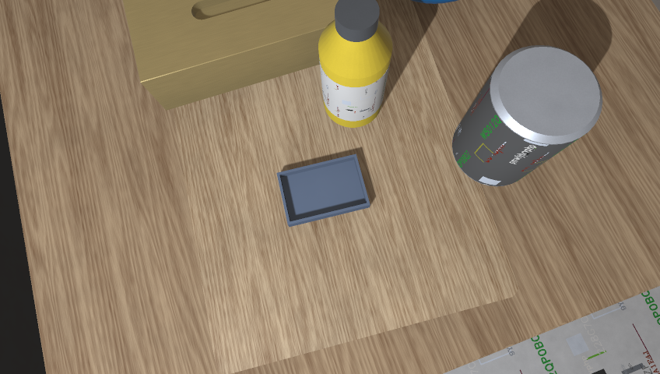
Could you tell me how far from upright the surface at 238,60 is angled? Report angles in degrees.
0 degrees

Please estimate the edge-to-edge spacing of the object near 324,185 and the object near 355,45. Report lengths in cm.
3.0 centimeters

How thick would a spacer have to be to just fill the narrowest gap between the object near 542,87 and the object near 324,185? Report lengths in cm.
8.6 centimeters

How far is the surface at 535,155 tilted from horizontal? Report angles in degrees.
90 degrees

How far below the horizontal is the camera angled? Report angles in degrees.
74 degrees

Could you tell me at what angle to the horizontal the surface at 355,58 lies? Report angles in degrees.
59 degrees

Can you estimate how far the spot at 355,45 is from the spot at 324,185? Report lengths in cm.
13.1 centimeters

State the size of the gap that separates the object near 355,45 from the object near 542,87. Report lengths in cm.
7.2 centimeters

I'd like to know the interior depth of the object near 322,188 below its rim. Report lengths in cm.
0.8 centimeters

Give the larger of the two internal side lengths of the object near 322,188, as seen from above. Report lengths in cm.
6.9 centimeters

